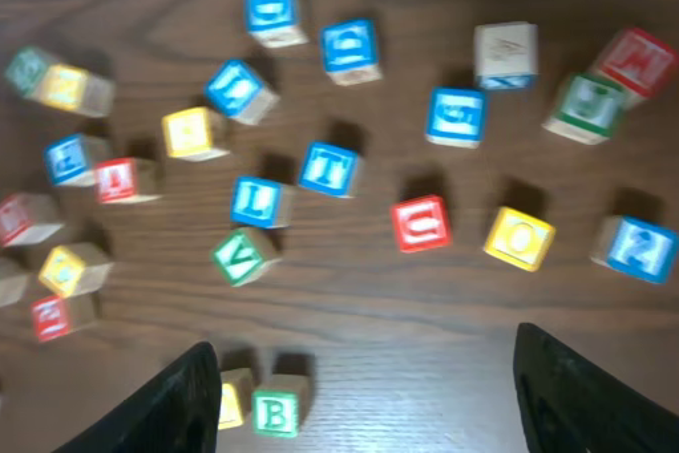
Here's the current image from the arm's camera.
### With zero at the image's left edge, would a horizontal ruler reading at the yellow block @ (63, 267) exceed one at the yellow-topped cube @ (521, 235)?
no

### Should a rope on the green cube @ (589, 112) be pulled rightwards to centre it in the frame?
no

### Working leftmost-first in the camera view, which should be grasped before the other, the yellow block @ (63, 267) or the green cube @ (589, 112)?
the yellow block

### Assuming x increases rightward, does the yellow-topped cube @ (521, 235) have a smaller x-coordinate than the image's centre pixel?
no

